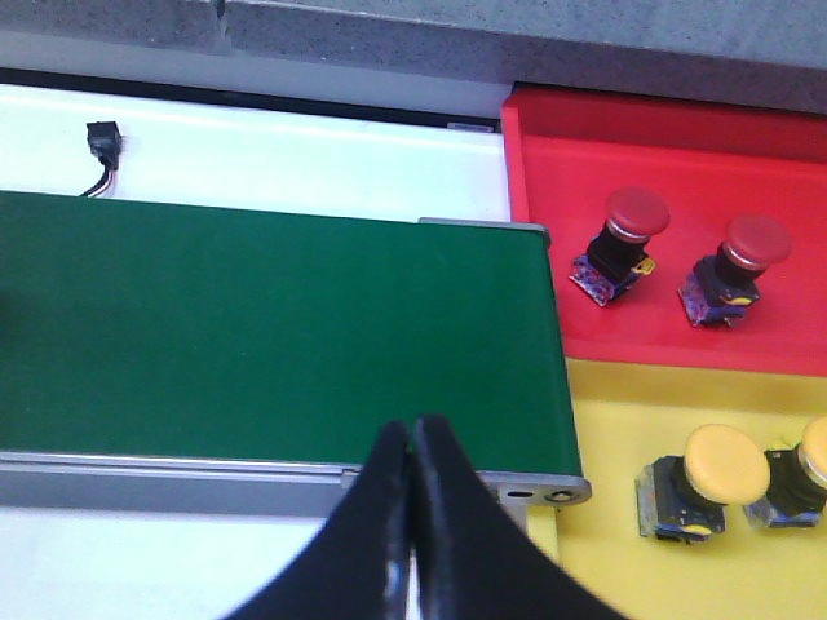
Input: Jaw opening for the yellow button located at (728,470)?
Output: 1.4 inches
